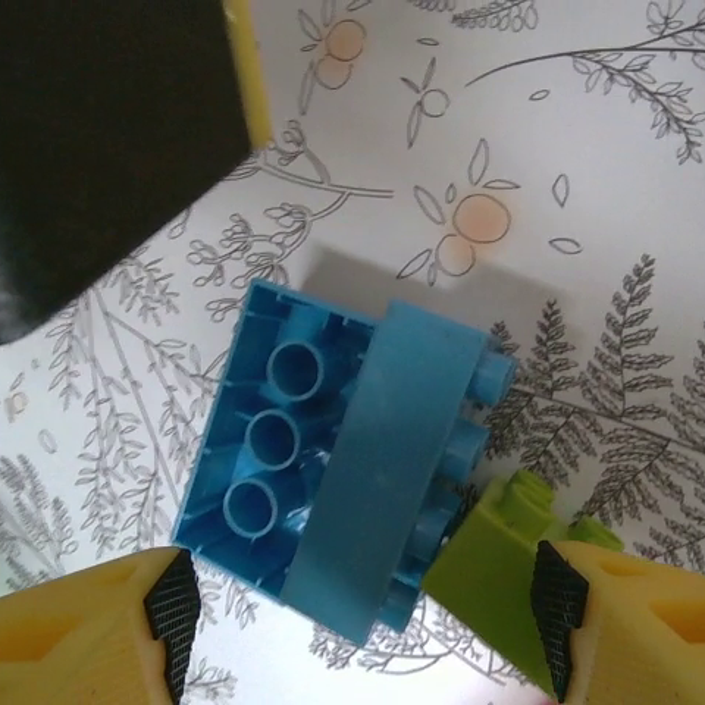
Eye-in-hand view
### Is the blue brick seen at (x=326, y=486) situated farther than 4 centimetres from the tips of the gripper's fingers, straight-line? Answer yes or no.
No.

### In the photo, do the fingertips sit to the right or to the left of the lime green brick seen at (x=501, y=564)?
Left.

